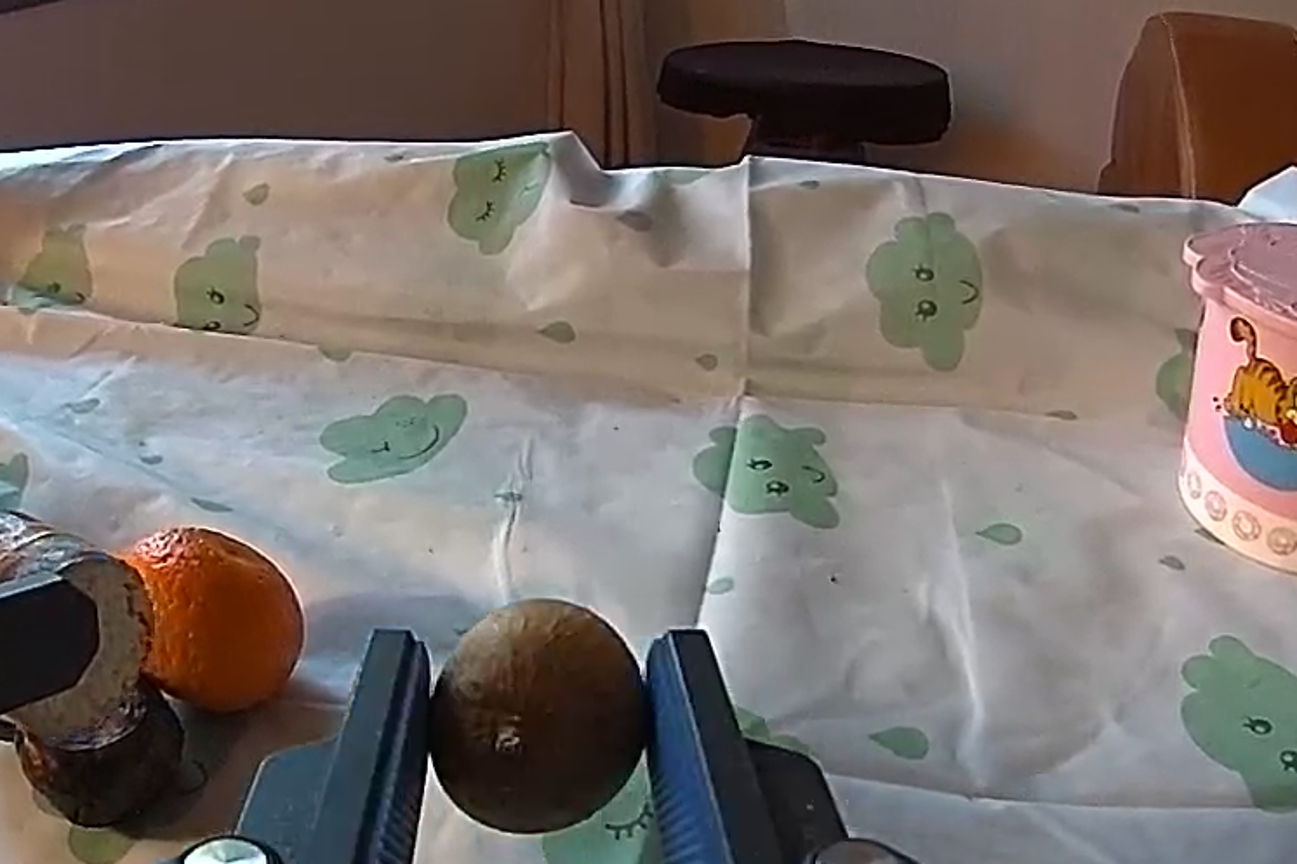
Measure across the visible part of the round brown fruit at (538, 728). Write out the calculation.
Actual span ≈ 2.7 cm
Endpoints: (538, 598), (538, 835)
Span in pixels = 835 - 598 = 237 px
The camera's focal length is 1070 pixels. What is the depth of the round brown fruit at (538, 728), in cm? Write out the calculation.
Depth = focal length · actual span / span in pixels = 1070 · 2.7 / 237 = 12.2 cm
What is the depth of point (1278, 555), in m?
0.262
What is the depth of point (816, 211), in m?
0.405
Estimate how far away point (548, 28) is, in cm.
239.2
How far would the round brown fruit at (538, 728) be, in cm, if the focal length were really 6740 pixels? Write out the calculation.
Depth = focal length · actual span / span in pixels = 6740 · 2.7 / 237 = 76.8 cm
